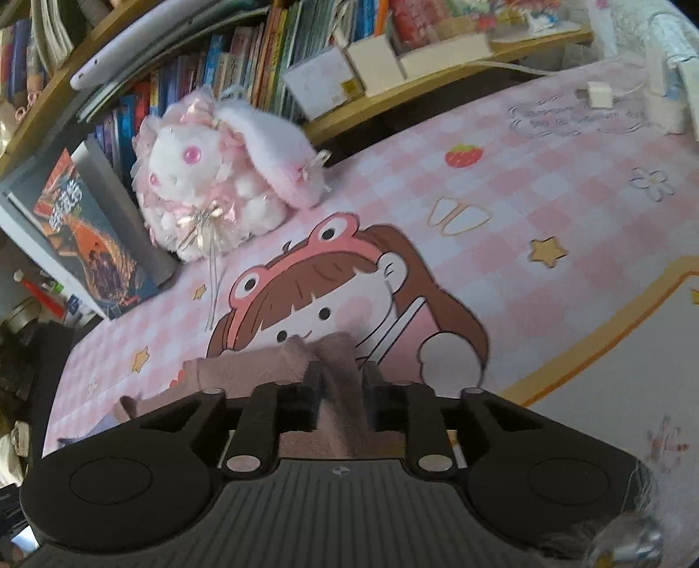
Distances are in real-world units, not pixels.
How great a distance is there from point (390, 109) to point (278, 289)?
0.264 metres

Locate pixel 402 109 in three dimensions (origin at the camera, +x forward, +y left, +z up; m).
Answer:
(0.352, -0.079, 0.223)

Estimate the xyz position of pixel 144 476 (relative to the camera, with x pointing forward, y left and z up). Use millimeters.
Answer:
(46, 37, -35)

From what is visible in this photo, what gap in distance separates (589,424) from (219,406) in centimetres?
15.2

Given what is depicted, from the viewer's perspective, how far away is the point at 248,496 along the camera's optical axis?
0.047 meters

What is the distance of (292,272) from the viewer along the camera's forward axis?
27.3cm

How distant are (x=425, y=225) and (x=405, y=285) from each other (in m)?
0.055

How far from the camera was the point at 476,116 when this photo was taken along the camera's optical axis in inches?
11.61

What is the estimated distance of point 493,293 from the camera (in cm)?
17.3

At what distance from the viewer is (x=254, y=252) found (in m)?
0.324

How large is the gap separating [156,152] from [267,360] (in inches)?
9.36

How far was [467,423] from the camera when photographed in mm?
76

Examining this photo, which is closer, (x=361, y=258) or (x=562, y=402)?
(x=562, y=402)

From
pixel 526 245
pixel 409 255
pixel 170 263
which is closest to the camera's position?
pixel 526 245

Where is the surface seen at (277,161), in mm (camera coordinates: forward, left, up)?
(276, 55, 117)

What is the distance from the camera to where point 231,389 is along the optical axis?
0.608 feet

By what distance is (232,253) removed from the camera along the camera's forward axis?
345 mm

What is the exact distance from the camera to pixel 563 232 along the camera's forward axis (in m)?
0.170

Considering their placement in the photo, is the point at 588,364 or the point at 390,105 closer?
the point at 588,364

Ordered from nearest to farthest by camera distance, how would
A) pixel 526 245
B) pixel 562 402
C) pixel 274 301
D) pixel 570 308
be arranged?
pixel 562 402 < pixel 570 308 < pixel 526 245 < pixel 274 301

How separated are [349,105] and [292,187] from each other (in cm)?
17.0

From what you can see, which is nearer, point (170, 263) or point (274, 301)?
point (274, 301)

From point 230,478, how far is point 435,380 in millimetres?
130
